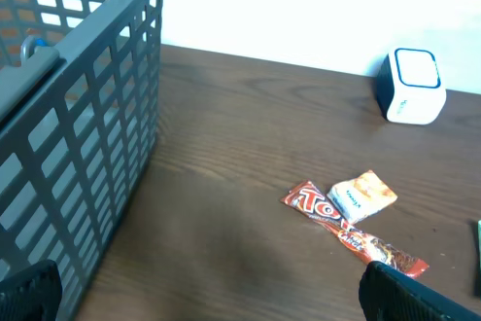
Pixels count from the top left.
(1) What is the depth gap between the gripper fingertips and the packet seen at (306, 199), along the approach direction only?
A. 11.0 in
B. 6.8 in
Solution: A
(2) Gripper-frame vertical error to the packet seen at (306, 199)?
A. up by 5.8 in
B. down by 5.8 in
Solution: B
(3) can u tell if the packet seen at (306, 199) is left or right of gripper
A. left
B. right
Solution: B
